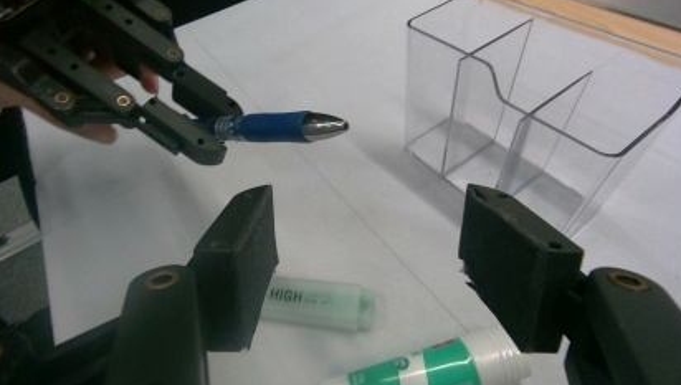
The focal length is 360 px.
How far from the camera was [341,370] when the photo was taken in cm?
18.8

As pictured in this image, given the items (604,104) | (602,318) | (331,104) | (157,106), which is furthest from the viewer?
(331,104)

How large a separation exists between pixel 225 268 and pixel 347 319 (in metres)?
0.135

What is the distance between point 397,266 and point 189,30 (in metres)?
0.409

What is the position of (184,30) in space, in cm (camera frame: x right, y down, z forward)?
(-19.9, -20.6, 45.2)

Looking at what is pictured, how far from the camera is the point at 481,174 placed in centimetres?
22.0

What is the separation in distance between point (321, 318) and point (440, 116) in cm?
13.9

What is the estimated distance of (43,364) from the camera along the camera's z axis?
2.22 inches

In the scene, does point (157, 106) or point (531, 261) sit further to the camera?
point (157, 106)

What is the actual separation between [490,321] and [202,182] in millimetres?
224

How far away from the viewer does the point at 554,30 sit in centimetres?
19.7

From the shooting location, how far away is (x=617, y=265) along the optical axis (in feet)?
0.676

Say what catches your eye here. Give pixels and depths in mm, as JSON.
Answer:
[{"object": "highlighter", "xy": [318, 301], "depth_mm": 197}]

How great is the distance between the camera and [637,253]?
0.209 m

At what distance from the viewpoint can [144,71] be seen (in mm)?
195

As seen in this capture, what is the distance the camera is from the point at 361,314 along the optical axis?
7.57 inches

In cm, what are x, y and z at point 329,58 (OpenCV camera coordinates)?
(-1.1, -14.1, 37.7)

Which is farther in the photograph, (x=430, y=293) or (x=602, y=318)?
(x=430, y=293)
